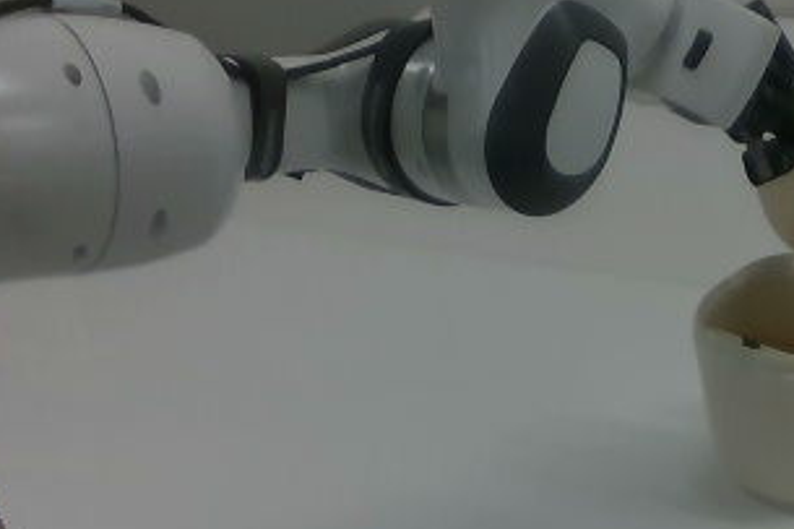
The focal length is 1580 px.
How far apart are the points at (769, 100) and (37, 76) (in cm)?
48.5
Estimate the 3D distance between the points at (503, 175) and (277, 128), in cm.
12.4
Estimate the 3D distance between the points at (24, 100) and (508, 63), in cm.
26.2
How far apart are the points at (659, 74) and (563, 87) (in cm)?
9.4
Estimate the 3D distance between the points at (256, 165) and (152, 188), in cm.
18.1
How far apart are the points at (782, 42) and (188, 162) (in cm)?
48.4
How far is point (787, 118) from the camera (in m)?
1.011
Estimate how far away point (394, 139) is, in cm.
84.8
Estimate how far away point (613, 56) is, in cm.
82.7
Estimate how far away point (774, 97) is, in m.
0.979
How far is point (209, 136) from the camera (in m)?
0.662
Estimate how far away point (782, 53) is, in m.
1.027
